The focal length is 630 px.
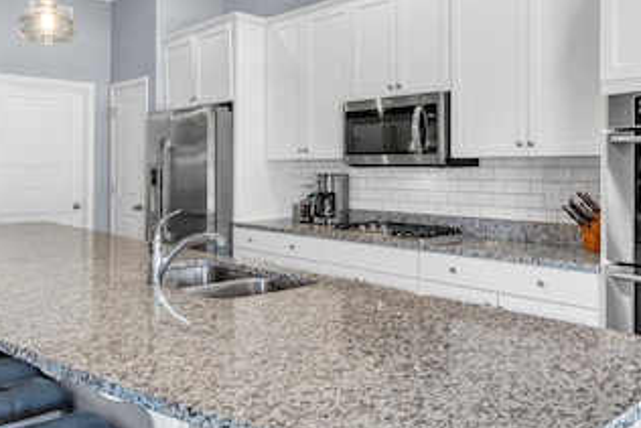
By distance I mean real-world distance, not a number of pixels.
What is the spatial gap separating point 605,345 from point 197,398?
822mm

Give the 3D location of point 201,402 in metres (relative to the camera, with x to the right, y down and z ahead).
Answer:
(-0.18, 0.28, 0.97)

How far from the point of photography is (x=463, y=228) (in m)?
3.73

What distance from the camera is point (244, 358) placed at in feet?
3.88

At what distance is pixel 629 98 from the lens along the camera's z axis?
2468 millimetres

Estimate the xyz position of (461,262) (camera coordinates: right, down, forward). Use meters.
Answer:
(0.66, 0.22, 3.06)

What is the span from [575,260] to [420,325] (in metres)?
1.50

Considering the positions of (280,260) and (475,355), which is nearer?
(475,355)

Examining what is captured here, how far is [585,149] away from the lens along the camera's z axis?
2884mm

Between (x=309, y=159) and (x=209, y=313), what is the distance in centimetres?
280

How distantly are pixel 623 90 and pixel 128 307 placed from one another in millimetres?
1997

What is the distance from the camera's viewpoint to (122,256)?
8.09ft

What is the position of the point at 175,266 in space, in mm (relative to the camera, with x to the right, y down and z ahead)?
(-536, 190, 2303)

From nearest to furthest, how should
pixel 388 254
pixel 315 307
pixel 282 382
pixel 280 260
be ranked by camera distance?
pixel 282 382
pixel 315 307
pixel 388 254
pixel 280 260

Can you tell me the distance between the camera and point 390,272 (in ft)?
11.0

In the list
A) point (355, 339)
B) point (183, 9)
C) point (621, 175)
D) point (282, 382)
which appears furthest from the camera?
point (183, 9)

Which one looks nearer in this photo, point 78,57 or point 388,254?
point 388,254

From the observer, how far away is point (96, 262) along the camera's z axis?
2306 millimetres

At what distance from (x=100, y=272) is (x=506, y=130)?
2.07m

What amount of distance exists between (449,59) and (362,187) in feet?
3.98

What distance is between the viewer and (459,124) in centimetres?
336

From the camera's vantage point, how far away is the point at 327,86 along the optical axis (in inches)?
158

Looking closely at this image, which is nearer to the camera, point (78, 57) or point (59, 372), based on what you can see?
point (59, 372)
